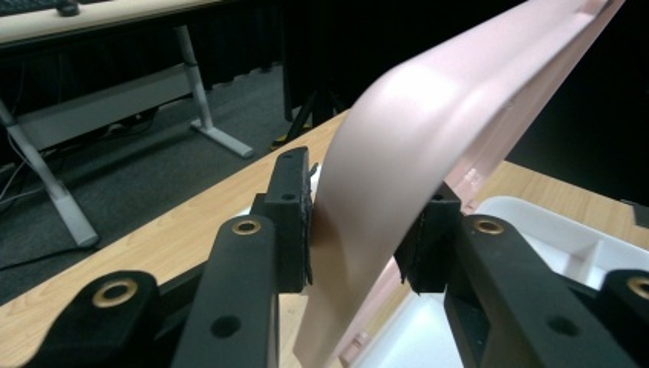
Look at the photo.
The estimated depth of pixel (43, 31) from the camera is 76.0 cm.
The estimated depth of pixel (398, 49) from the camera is 113.3 cm.
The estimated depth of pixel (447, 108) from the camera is 6.6 cm.
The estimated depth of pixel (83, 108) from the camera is 138.0 cm.
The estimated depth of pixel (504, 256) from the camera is 6.7 cm.
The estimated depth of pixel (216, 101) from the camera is 214.3 cm.
